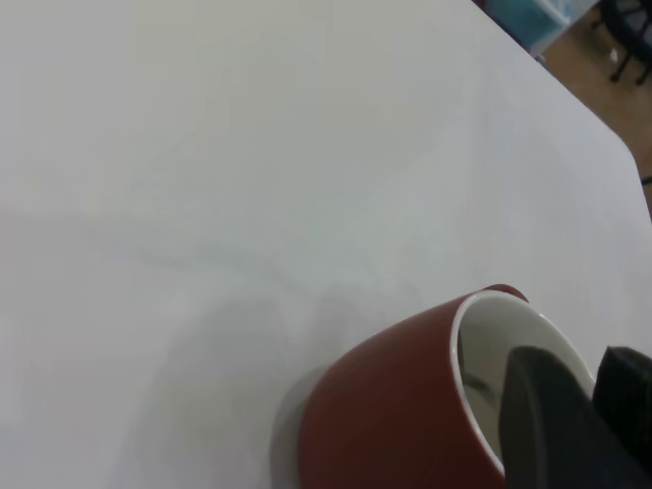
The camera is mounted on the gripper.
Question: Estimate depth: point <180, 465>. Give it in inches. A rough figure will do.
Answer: About 8 in.

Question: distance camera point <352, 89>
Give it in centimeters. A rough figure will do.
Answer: About 42 cm.

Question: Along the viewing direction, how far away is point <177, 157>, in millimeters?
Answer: About 289 mm.

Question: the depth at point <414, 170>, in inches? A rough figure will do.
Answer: About 16 in.

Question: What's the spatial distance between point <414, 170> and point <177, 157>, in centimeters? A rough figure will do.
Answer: About 17 cm.

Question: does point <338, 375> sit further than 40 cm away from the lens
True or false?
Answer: False.

